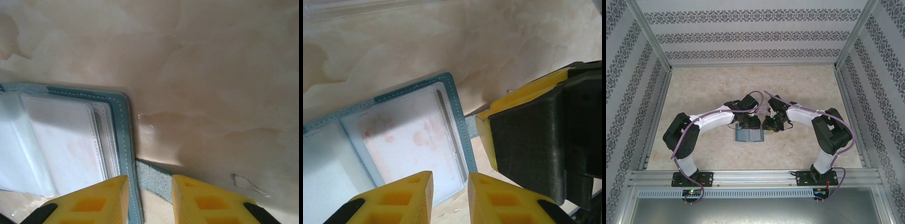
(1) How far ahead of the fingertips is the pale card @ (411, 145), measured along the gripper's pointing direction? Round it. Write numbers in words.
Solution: Four centimetres.
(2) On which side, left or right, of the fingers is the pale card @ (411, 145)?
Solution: Left.
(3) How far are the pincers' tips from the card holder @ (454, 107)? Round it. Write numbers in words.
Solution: Six centimetres.
